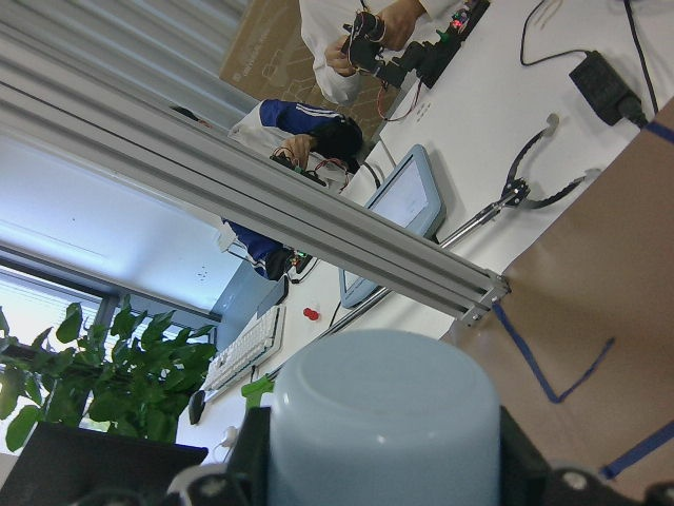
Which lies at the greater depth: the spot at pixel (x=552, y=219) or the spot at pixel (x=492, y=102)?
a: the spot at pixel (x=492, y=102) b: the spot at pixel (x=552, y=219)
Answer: a: the spot at pixel (x=492, y=102)
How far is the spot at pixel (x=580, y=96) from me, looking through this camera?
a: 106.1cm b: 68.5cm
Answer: b: 68.5cm
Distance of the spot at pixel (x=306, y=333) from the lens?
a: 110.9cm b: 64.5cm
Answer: a: 110.9cm
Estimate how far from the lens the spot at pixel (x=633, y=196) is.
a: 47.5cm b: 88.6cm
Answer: a: 47.5cm
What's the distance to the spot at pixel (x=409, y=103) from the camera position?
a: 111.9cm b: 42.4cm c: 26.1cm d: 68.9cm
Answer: a: 111.9cm
